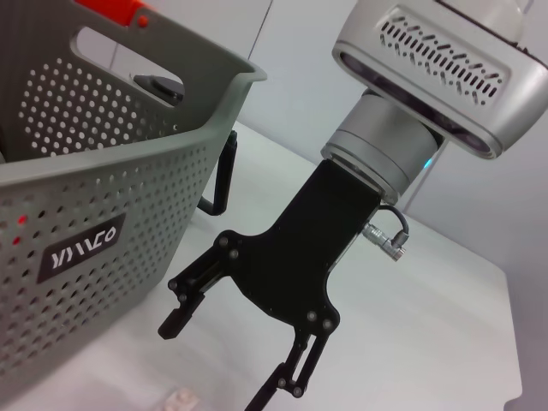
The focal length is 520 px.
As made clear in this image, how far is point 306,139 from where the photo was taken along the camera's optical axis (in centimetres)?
96.4

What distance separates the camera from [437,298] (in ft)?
2.153

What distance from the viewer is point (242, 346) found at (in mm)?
410

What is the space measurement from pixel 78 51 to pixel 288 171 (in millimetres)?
451

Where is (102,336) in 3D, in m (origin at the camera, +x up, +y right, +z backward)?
(-0.087, -0.112, -0.355)

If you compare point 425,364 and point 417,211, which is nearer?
point 425,364

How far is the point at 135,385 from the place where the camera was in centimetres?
33.1

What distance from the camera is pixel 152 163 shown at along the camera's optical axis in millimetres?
277

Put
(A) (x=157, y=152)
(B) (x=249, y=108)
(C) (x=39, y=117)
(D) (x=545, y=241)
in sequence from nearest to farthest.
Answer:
1. (A) (x=157, y=152)
2. (C) (x=39, y=117)
3. (D) (x=545, y=241)
4. (B) (x=249, y=108)

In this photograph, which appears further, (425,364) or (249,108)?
(249,108)

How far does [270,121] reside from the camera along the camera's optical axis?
98.5 centimetres

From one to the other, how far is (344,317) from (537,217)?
1.604 ft

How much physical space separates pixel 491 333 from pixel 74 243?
0.544m

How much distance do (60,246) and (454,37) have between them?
0.200m

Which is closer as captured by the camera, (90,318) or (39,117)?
(90,318)

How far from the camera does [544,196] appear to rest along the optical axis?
2.728ft

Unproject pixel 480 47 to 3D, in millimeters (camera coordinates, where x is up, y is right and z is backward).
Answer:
(70, 92, -230)

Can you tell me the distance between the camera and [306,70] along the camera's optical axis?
0.939 meters

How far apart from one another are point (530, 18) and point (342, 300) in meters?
0.556

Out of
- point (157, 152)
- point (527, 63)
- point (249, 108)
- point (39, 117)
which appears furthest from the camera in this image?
point (249, 108)

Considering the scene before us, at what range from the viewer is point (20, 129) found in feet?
1.541

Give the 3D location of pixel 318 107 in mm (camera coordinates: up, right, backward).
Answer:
(184, 91, -943)

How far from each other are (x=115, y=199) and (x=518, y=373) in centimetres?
50.2
